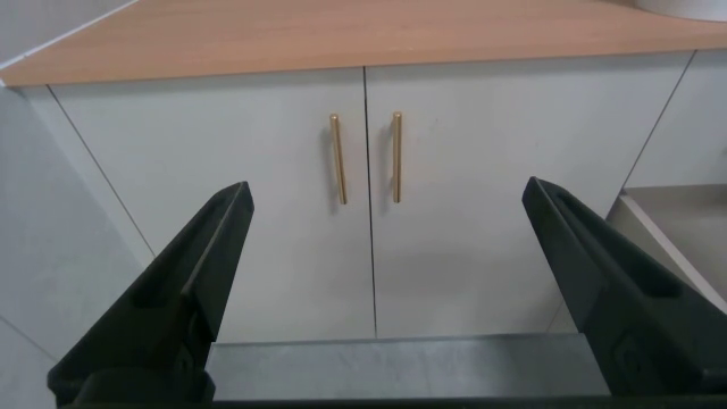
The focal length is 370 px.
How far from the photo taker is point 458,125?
0.49 m

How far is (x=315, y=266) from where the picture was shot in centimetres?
68.7

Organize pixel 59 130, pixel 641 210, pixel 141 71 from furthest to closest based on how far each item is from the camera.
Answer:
1. pixel 641 210
2. pixel 59 130
3. pixel 141 71

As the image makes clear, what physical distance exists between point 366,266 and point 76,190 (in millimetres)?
471

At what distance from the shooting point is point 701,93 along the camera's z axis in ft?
1.52

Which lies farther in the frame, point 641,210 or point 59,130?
point 641,210

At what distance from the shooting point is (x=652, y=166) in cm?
54.3

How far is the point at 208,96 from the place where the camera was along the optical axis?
0.46 m

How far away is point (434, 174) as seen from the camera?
544 mm

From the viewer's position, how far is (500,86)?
1.479 ft

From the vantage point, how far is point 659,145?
1.700 ft

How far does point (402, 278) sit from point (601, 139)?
0.40 metres

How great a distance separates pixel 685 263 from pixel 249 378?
2.960 ft

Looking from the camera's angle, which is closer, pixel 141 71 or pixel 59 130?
pixel 141 71

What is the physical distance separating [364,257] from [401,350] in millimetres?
400

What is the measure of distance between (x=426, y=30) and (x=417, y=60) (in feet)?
0.25

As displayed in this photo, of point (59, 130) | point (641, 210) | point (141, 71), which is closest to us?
point (141, 71)

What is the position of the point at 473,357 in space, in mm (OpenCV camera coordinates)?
(282, 364, 930)

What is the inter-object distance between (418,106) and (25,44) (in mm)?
508

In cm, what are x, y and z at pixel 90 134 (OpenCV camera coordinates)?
(-36.3, -10.5, 49.4)

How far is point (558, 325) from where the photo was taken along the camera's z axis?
2.763 feet

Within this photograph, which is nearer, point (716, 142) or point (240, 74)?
point (240, 74)

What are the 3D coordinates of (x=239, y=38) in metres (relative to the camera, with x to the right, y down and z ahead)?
(-0.158, -0.226, 0.479)
